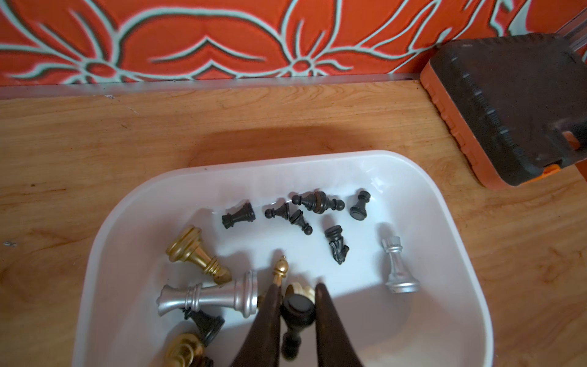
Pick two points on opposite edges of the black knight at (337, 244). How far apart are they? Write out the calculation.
Physical size ≈ 3.2 cm
Edge pixels: (331, 227), (344, 260)
Apparent size = √((344 - 331)² + (260 - 227)²) = 35 px
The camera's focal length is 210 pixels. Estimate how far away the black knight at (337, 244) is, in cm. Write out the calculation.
Distance = focal length · physical size / apparent size = 210 · 3.2 / 35 = 19.2 cm
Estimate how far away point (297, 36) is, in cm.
24.9
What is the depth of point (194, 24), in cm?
21.0
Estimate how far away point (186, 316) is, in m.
0.15
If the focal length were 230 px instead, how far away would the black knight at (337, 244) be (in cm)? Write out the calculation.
Distance = focal length · physical size / apparent size = 230 · 3.2 / 35 = 21.0 cm
